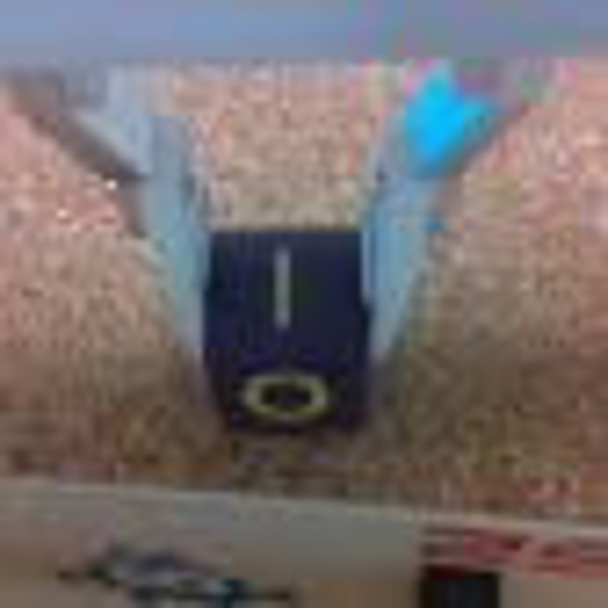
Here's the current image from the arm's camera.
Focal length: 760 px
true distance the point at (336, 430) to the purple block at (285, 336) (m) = 0.028
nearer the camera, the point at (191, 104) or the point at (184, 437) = point at (184, 437)
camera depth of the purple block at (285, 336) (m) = 0.176
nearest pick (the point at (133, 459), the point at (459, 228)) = point at (133, 459)
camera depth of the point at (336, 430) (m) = 0.186
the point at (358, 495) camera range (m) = 0.180
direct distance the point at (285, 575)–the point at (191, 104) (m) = 0.159
